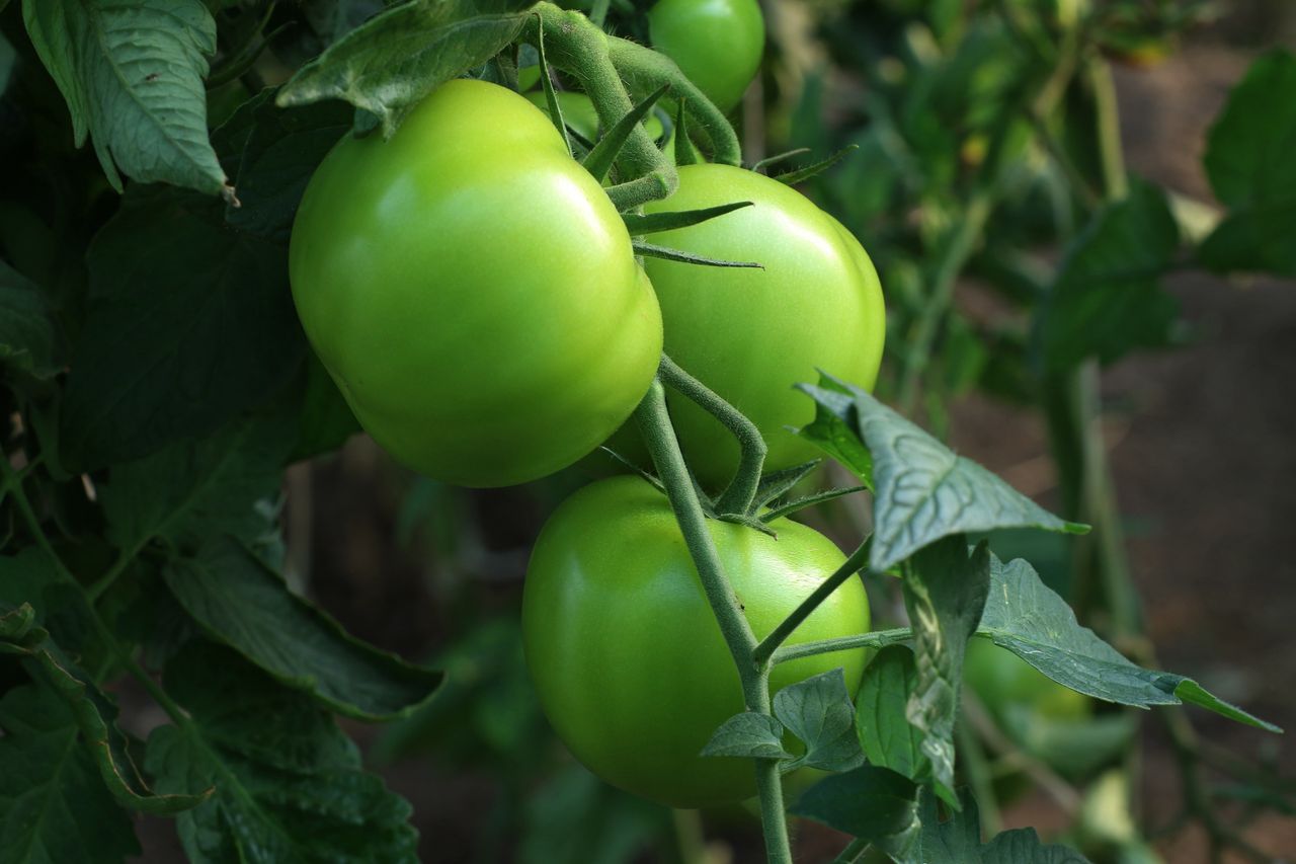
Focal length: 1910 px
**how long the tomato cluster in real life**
14.5 centimetres

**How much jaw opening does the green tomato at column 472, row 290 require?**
6.7 centimetres

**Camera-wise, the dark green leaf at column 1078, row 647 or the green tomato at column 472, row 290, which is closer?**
the green tomato

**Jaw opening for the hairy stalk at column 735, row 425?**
0.5 centimetres

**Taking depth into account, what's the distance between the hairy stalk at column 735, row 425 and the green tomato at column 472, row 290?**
6.9 centimetres

